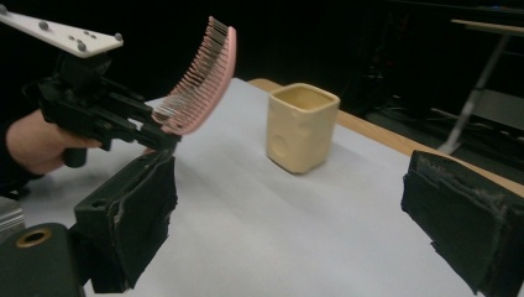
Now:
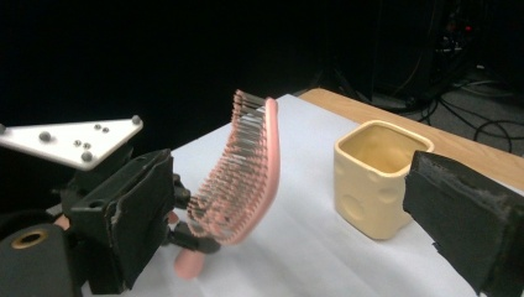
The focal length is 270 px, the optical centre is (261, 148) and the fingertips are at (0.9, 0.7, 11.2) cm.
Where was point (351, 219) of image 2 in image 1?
[277, 158]
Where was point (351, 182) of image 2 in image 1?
[279, 122]
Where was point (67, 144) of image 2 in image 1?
[62, 36]
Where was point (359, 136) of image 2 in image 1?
[289, 93]
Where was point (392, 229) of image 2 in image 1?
[307, 163]
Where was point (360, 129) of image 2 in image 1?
[290, 87]
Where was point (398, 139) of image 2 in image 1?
[317, 98]
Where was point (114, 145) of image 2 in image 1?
[101, 48]
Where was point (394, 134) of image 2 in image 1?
[315, 94]
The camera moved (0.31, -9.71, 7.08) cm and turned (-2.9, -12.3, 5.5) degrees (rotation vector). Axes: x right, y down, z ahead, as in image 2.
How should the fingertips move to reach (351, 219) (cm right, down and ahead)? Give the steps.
Same point in image 1: (277, 158)
Lens distortion: small
Without the rotation = (277, 158) rotated by (2.9, 12.3, -5.5) degrees = (337, 140)
Disparity in y = 140 - 219 = -79 px
Pixels from centre = 140 - 148 = -8 px
Depth = (focal length * move down - pixels from centre * move ahead) / disparity = (270 * (-9.71) - (-8) * 7.08) / (-79) = (-2621.7 - (-56.64)) / (-79) = -2565.06 / (-79) = 32.5 cm
Right of the camera = (x - centre x) * depth / focal length = (351 - 261) * 32.5 / 270 = 10.8 cm
Down from the camera = (y - centre y) * depth / focal length = (219 - 148) * 32.5 / 270 = 8.5 cm
From the fingertips = (right, down, depth) - fingertips = (10.8, 8.5, 32.5) - (0.9, 0.7, 11.2) = (9.9, 7.8, 21.3) cm
Between the fingers? no
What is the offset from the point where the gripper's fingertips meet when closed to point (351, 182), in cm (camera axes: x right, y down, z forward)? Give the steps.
Same point in image 1: (279, 122)
Lens distortion: small
Without the rotation = (279, 122) rotated by (2.9, 12.3, -5.5) degrees = (336, 102)
Disparity in y = 102 - 182 = -80 px
Pixels from centre = 102 - 148 = -46 px
Depth = (focal length * move down - pixels from centre * move ahead) / disparity = (270 * (-9.71) - (-46) * 7.08) / (-80) = (-2621.7 - (-325.68)) / (-80) = -2296.02 / (-80) = 28.7 cm
Right of the camera = (x - centre x) * depth / focal length = (351 - 261) * 28.7 / 270 = 9.6 cm
Down from the camera = (y - centre y) * depth / focal length = (182 - 148) * 28.7 / 270 = 3.6 cm
From the fingertips = (right, down, depth) - fingertips = (9.6, 3.6, 28.7) - (0.9, 0.7, 11.2) = (8.7, 2.9, 17.5) cm
Between the fingers? no
